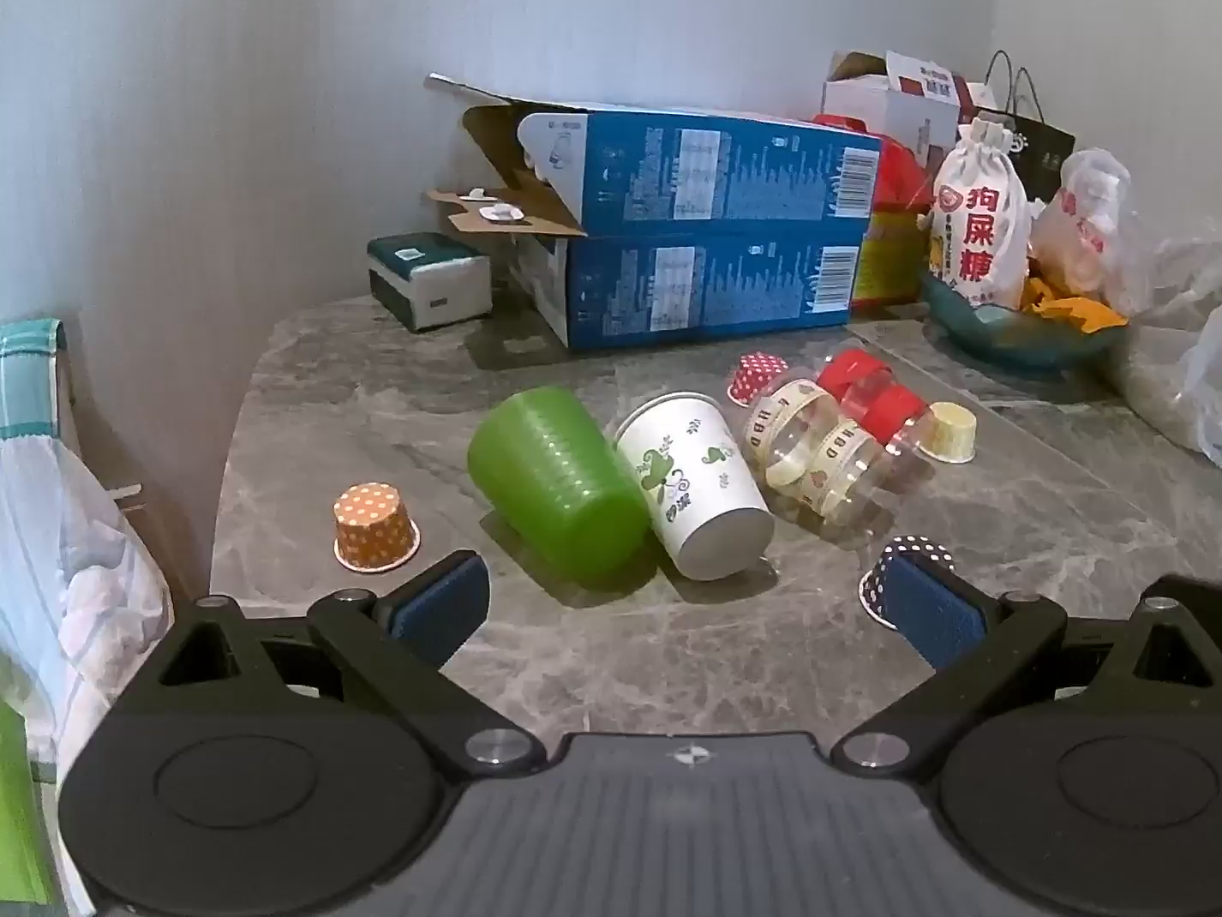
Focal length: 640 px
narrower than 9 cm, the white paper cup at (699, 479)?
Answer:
Yep.
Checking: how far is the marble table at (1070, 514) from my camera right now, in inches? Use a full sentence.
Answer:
The distance between the lens and the marble table at (1070, 514) is 14.9 in.
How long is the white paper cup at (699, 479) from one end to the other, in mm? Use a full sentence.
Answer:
The maximum extent of the white paper cup at (699, 479) is roughly 97 mm.
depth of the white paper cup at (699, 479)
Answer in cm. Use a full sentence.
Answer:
The z-distance from the camera to the white paper cup at (699, 479) is 29.5 cm.
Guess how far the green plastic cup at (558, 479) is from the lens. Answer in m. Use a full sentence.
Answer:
Along the camera's viewing axis, the green plastic cup at (558, 479) is 0.286 m out.
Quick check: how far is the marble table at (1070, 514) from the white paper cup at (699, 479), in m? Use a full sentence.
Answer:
The distance of the marble table at (1070, 514) from the white paper cup at (699, 479) is about 0.274 m.
